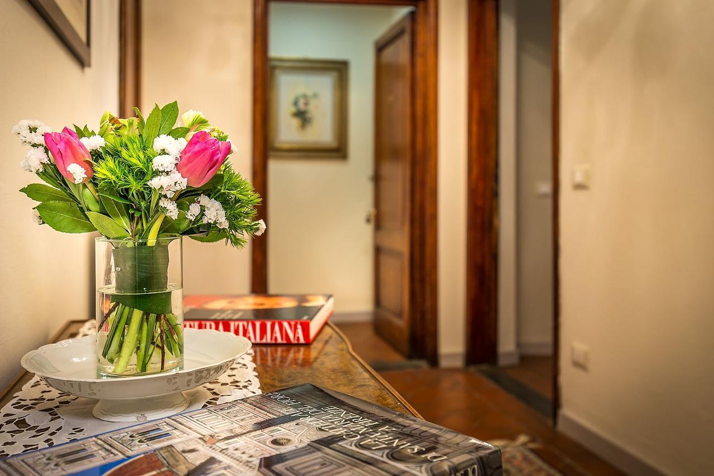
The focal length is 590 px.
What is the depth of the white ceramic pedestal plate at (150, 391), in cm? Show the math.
Opposite edges: (20, 363), (251, 346)
Physical size: about 30.9 cm
Apparent size = sqrt((251 - 20)^2 + (363 - 346)^2) = 232 px
Depth = focal length * physical size / apparent size = 590 * 30.9 / 232 = 78.6 cm
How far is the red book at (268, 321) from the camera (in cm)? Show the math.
Opposite edges: (184, 318), (330, 318)
Physical size: about 30.4 cm
Apparent size = 330 - 184 = 146 px
Depth = focal length * physical size / apparent size = 590 * 30.4 / 146 = 122.8 cm
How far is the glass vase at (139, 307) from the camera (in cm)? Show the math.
Opposite edges: (138, 241), (140, 375)
Physical size: about 17.6 cm
Apparent size = sqrt((140 - 138)^2 + (375 - 241)^2) = 134 px
Depth = focal length * physical size / apparent size = 590 * 17.6 / 134 = 77.5 cm
